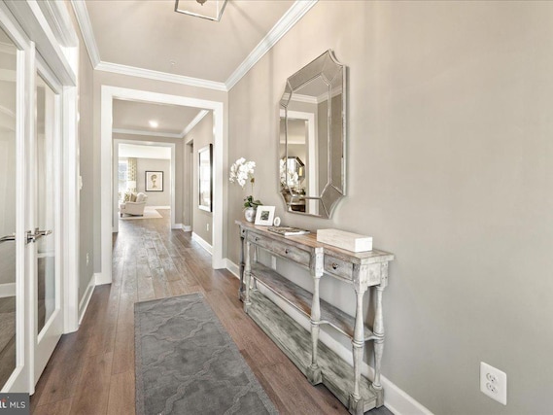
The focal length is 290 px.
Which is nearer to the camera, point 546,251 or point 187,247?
point 546,251

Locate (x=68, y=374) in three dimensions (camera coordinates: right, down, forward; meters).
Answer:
(-1.34, 1.08, 1.82)

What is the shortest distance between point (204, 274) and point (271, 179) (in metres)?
1.83

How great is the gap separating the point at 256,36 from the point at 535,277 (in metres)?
2.97

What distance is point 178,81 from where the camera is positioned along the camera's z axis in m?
3.91

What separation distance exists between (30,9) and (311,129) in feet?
5.71

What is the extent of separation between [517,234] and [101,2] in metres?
3.25

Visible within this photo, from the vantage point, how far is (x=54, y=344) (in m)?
2.09

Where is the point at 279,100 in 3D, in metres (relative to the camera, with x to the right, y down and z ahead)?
(0.03, -1.05, 2.79)

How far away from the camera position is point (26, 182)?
5.08ft

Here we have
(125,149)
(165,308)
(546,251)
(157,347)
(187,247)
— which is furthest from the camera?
(125,149)

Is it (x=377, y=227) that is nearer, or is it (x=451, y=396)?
(x=451, y=396)

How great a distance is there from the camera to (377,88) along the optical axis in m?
1.68

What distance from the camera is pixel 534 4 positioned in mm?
1031

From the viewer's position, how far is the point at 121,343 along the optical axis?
2.22 meters

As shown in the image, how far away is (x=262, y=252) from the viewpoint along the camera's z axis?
318 centimetres

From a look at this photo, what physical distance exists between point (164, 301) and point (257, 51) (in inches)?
114

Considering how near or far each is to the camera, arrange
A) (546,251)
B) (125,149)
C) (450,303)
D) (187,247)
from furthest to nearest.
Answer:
1. (125,149)
2. (187,247)
3. (450,303)
4. (546,251)

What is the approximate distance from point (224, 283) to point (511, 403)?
2.98 m

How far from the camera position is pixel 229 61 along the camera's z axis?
3.47 metres

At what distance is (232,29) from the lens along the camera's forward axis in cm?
279

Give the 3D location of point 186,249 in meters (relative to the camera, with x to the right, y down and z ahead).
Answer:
(-1.78, 0.82, 5.60)
